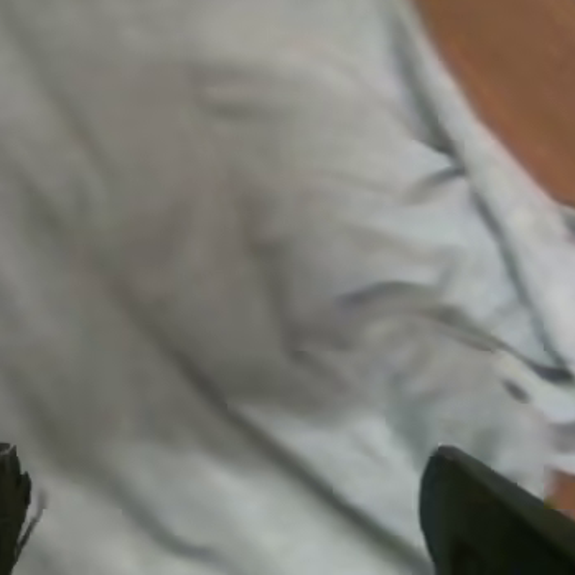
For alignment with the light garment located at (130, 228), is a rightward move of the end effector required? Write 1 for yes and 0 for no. 0
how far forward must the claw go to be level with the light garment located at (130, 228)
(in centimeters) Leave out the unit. 7.3
